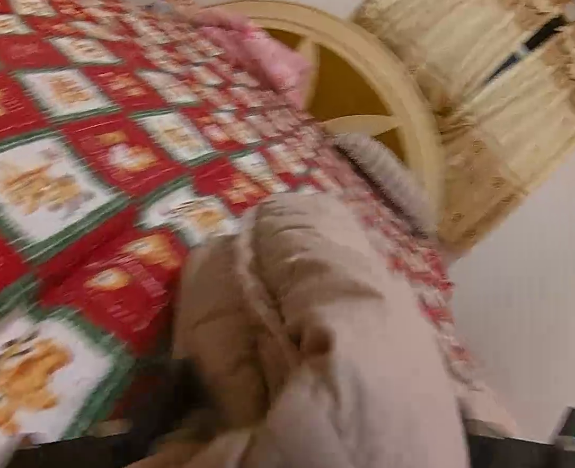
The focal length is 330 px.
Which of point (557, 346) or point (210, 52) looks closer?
point (210, 52)

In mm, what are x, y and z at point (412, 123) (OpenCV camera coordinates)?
(623, -572, 1502)

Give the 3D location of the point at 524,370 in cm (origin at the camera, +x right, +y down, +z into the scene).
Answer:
(124.6, 67.1, 125.1)

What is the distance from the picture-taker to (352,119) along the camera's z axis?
60.56 inches

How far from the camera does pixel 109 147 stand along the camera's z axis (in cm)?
19.5

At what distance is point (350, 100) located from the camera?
1502 mm

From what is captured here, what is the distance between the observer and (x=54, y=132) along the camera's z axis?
0.159 meters

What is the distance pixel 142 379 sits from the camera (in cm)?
11.5

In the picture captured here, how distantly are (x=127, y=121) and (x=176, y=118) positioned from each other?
3.39 inches

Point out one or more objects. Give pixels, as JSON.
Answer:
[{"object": "coat", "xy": [335, 387]}]

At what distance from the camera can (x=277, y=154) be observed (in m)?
0.522

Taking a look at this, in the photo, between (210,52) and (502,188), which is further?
(502,188)

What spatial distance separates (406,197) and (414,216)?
0.092 m

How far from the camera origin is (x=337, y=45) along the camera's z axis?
4.606ft

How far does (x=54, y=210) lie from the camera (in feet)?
0.426

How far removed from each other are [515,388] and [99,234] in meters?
1.832

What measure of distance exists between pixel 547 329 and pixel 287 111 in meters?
1.685

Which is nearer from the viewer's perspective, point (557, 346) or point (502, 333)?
point (557, 346)
